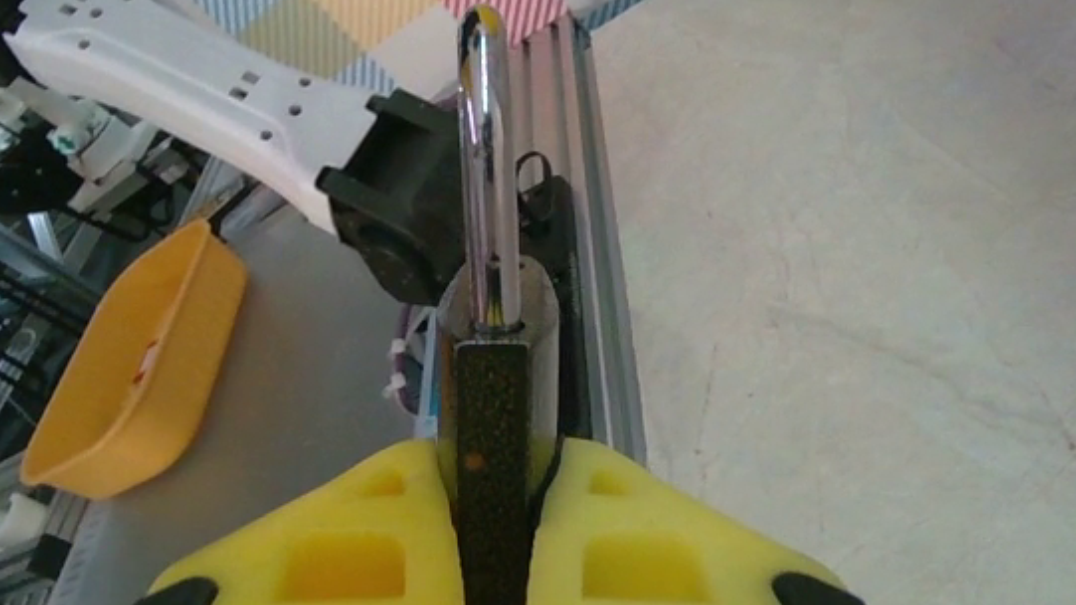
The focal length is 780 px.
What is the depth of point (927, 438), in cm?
28.1
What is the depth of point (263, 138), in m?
0.378
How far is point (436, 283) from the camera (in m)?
0.379
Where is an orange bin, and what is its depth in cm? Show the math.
Position in the image: (138, 403)
Edges: (83, 495), (212, 237)
Size in pixels = sqrt((212 - 83)^2 + (495 - 237)^2) = 288 px
Physical size: about 23.0 cm
Distance from the camera = focal length * physical size / size in pixels = 780 * 23.0 / 288 = 62.3 cm
